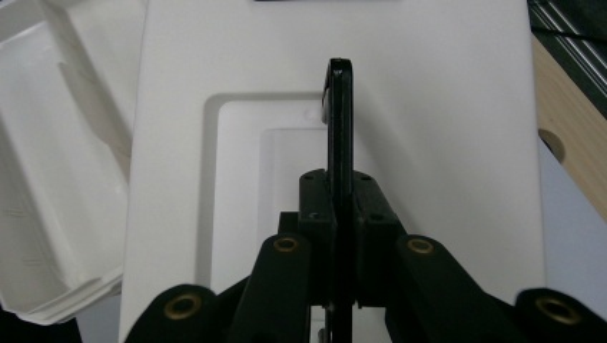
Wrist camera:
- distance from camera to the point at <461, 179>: 12.2 centimetres
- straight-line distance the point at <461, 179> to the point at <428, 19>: 7.5 centimetres
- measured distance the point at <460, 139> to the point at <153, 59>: 14.3 centimetres
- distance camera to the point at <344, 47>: 13.9 centimetres
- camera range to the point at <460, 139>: 12.6 centimetres
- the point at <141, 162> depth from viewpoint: 13.6 centimetres
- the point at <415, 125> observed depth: 12.9 centimetres
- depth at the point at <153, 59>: 14.8 centimetres
